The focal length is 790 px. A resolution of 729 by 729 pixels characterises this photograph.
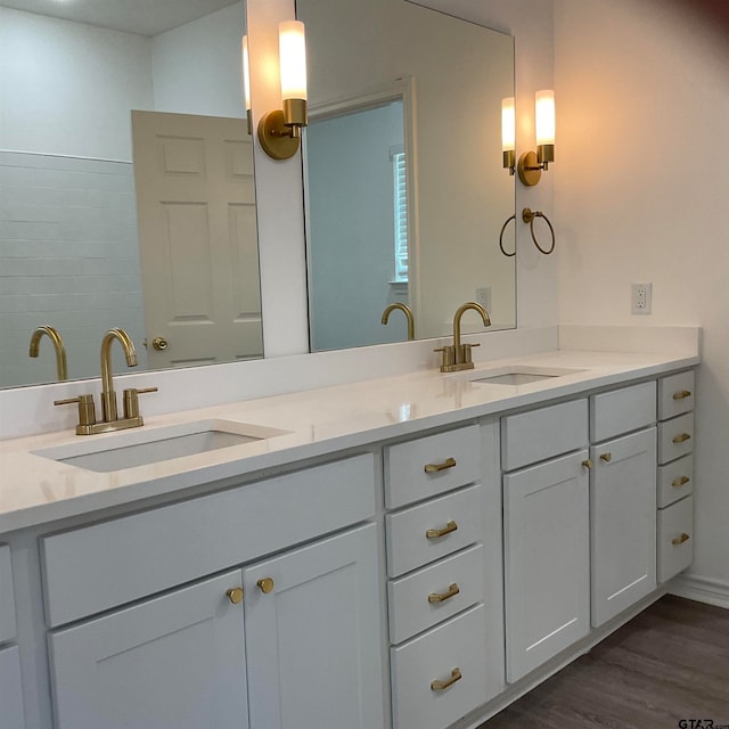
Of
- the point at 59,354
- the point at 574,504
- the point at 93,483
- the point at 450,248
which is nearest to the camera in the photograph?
the point at 93,483

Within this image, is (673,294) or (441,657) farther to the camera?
(673,294)

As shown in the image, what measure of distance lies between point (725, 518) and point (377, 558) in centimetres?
163

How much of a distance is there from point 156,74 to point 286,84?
0.34 metres

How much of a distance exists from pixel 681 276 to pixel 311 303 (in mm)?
1352

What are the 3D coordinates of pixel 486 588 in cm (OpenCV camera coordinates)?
(30, 54, 191)

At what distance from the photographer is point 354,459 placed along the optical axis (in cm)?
152

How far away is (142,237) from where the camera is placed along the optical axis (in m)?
1.78

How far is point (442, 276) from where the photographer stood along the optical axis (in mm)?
2561

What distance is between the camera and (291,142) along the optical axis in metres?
2.05

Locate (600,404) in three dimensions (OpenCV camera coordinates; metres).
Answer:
(0.67, 0.11, 2.24)

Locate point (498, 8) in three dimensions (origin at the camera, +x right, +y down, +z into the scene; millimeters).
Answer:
(463, -1232, 2734)

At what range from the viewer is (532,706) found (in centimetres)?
209

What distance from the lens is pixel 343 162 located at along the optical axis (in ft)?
7.24

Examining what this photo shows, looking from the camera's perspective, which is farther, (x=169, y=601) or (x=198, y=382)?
(x=198, y=382)

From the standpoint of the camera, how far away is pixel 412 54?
2426 mm

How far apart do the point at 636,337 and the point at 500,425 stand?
111cm

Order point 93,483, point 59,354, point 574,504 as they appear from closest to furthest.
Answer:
1. point 93,483
2. point 59,354
3. point 574,504

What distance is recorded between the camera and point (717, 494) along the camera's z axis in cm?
270

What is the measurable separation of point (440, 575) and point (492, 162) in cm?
155

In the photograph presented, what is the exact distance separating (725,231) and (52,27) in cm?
208

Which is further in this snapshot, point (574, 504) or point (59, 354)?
point (574, 504)

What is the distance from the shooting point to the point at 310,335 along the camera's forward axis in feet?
7.06
